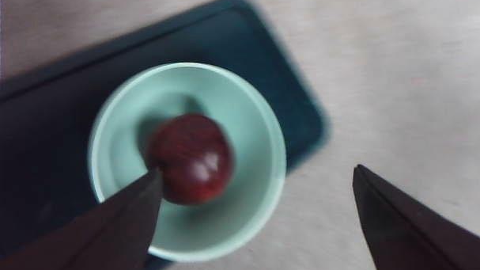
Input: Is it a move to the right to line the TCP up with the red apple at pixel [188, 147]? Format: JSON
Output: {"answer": false}
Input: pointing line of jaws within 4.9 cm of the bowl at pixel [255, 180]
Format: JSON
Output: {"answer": false}
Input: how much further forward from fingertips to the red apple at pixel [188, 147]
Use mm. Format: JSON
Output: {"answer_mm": 98}
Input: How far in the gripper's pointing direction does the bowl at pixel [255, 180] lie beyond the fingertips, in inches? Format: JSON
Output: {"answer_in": 4.4}
